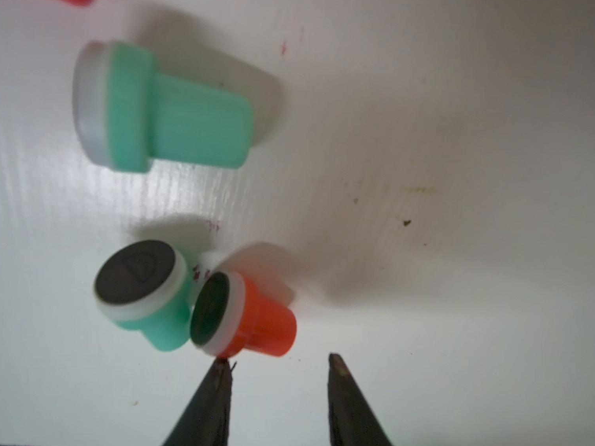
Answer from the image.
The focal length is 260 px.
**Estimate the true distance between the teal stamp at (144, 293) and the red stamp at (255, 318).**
~3.6 cm

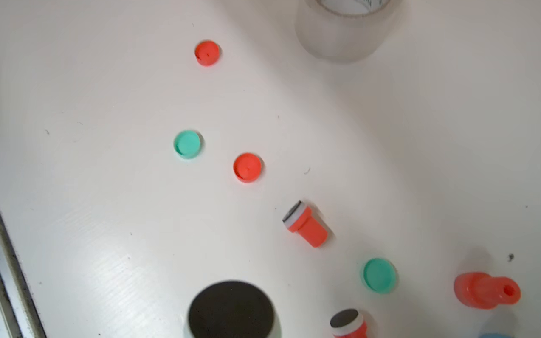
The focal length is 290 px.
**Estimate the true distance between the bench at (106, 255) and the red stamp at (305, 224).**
~18.1 cm

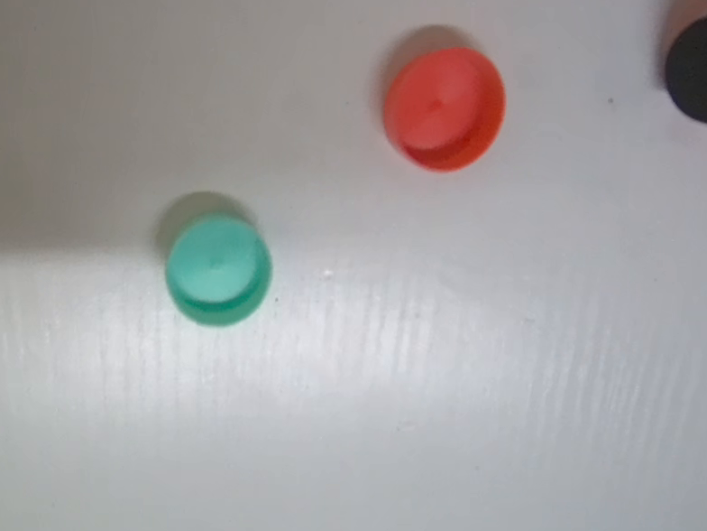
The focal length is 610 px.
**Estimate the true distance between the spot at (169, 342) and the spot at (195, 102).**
~5.8 cm

